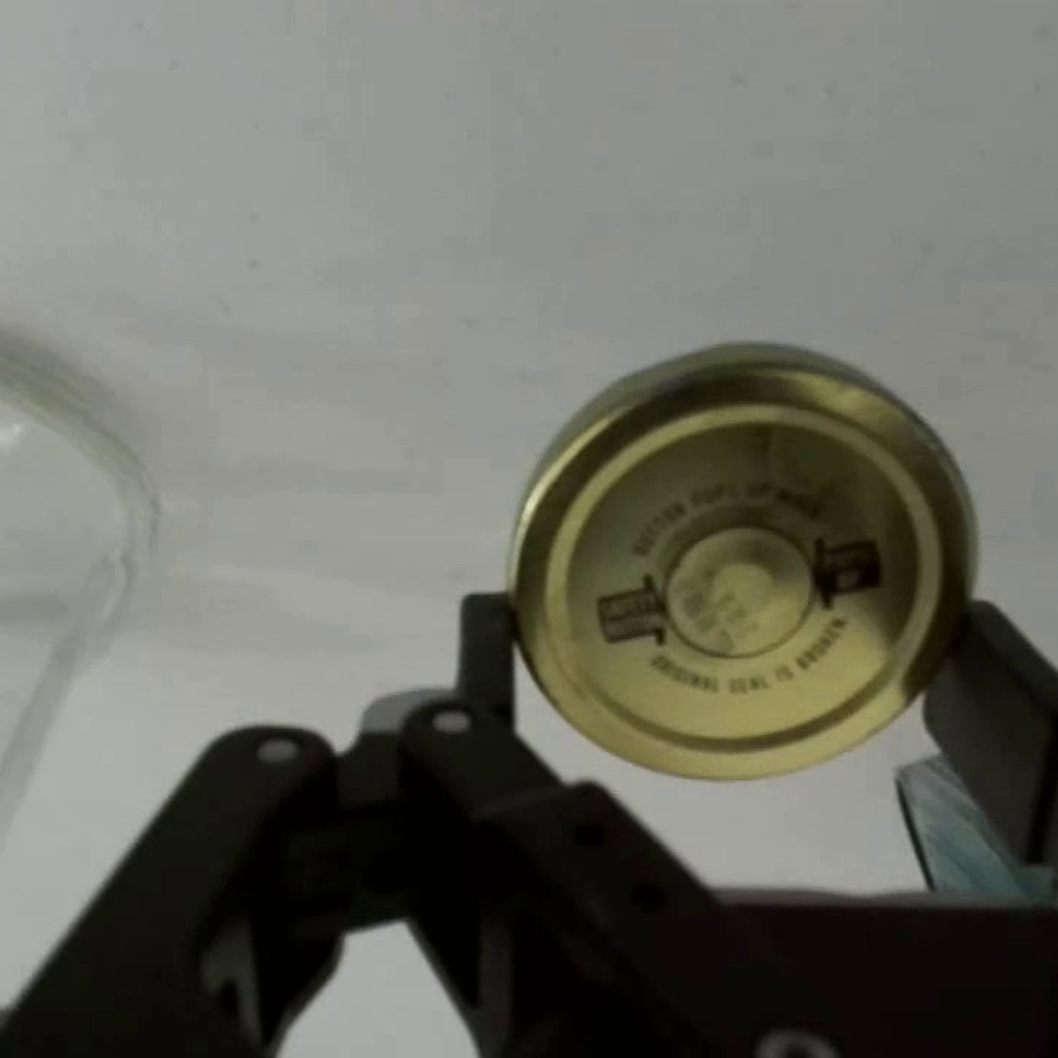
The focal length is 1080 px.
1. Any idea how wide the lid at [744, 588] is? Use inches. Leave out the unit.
2.5
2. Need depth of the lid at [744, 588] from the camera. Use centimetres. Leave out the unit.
14.9
